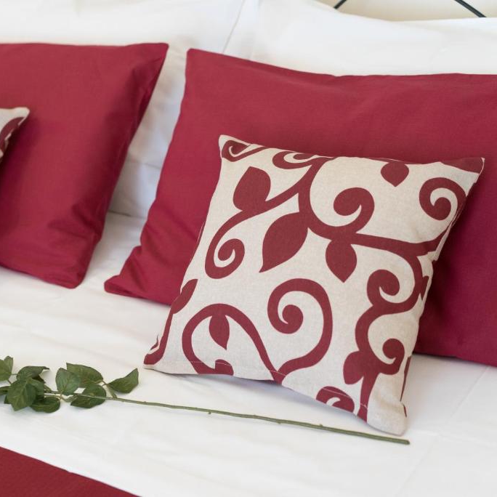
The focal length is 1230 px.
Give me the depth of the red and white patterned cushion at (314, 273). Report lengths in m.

1.89 m

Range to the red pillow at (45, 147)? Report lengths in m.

2.30 m

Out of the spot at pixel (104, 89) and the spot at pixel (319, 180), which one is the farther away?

The spot at pixel (104, 89)

